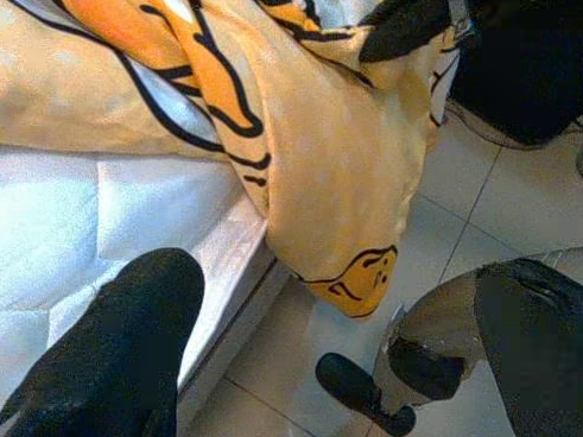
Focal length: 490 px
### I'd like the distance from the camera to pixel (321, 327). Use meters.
0.855 m.

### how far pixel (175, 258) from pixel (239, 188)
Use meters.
0.233 m.

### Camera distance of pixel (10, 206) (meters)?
0.238 m.

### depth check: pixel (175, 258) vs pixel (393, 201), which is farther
Pixel (393, 201).

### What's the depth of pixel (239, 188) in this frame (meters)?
0.327 m.

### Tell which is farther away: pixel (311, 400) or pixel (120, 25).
Pixel (311, 400).

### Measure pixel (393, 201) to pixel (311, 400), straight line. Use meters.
0.486 m.

